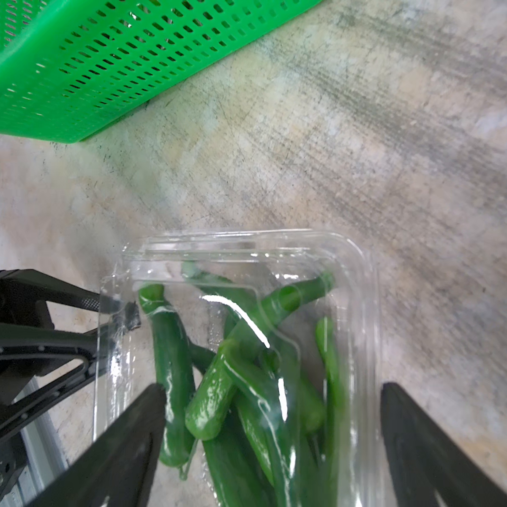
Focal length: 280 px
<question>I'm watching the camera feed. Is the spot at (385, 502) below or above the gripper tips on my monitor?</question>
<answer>below</answer>
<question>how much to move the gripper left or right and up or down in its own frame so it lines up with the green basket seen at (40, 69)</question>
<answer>left 13.6 centimetres; up 9.8 centimetres</answer>
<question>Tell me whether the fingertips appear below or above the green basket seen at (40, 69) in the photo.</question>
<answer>below</answer>
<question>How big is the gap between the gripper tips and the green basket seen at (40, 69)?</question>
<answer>21.0 centimetres</answer>
